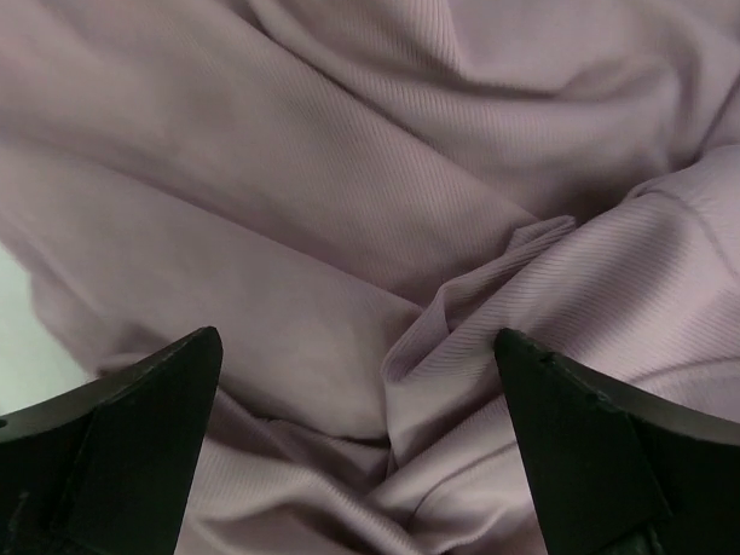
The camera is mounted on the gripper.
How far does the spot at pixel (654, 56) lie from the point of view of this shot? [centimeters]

16.2 centimeters

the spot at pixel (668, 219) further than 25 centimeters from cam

no

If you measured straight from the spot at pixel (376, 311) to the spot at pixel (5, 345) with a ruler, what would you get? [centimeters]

15.3 centimeters

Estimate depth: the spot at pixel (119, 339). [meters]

0.188 meters

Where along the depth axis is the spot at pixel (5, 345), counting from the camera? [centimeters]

19.0 centimeters

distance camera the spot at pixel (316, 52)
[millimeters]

149 millimeters

